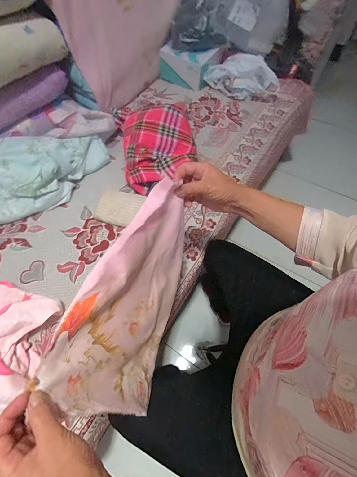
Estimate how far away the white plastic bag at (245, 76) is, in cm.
92.8
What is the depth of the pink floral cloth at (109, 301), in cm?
43.0
